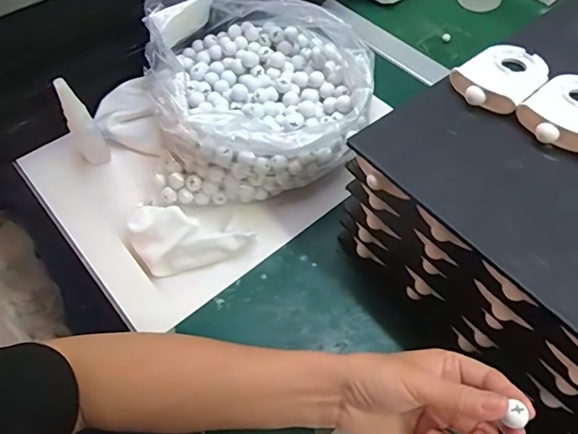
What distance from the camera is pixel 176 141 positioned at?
474mm

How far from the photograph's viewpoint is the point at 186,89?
0.477 m

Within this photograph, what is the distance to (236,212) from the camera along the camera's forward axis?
1.639 ft

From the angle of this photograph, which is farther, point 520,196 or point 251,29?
point 251,29

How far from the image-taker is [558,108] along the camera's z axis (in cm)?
37.4

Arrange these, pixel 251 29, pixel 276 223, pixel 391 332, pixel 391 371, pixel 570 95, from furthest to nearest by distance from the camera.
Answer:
pixel 251 29 → pixel 276 223 → pixel 391 332 → pixel 570 95 → pixel 391 371

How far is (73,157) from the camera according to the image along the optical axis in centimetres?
55.7

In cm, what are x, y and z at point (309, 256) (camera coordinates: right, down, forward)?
(2.0, 3.8, 47.8)

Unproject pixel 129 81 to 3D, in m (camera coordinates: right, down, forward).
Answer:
(-0.188, -0.159, 0.573)

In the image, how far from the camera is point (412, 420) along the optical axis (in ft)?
1.159

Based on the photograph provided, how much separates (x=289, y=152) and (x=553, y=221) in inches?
8.64

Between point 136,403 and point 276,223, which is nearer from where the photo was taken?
point 136,403

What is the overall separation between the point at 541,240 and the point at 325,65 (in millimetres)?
314

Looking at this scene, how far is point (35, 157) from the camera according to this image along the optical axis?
55.8 cm

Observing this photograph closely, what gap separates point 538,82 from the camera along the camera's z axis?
395mm

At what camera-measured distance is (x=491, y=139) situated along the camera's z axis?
372mm

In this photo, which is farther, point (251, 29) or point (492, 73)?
point (251, 29)

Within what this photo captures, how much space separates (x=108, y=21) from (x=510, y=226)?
44.8 centimetres

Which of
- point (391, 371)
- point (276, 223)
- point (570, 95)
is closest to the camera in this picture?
point (391, 371)

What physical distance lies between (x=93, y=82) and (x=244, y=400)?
39.7 cm

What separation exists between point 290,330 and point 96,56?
1.195ft

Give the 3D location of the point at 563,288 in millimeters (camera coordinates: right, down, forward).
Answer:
(171, 45, 304)

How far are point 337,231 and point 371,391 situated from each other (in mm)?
195
